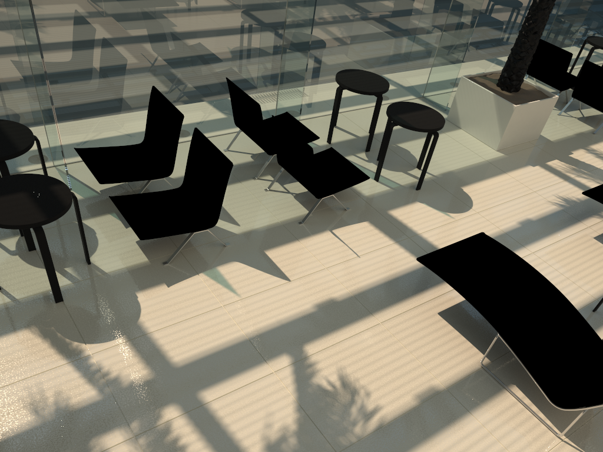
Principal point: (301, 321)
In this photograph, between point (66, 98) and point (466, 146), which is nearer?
point (66, 98)

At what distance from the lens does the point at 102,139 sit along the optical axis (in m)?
5.64

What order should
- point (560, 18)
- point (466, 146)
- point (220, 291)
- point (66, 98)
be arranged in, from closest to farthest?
1. point (220, 291)
2. point (66, 98)
3. point (466, 146)
4. point (560, 18)

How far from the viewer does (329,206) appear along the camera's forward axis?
5.73 meters

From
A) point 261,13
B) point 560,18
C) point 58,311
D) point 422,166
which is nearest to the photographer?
point 58,311

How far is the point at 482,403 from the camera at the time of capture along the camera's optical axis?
410cm

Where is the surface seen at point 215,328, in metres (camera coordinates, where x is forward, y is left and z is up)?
(4.26, 0.71, -0.06)

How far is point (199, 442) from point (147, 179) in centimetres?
287

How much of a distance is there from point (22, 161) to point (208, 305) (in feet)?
8.94

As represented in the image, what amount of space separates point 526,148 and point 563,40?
9.87 feet

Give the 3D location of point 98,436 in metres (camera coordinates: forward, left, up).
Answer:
(3.46, 1.37, -0.77)

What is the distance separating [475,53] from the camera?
326 inches

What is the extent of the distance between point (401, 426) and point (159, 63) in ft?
14.7

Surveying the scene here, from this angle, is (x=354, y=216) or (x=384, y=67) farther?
(x=384, y=67)

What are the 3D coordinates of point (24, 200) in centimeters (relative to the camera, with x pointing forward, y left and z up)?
(384, 207, 90)

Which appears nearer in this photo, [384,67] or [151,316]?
[151,316]

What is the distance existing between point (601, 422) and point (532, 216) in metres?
2.93

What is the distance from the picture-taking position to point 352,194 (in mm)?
5968

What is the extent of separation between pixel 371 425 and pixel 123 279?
2.48 m

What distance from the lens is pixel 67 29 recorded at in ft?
15.6

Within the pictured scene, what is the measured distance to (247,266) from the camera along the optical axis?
4852 mm

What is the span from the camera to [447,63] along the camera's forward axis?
25.1ft

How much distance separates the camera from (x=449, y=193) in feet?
20.6
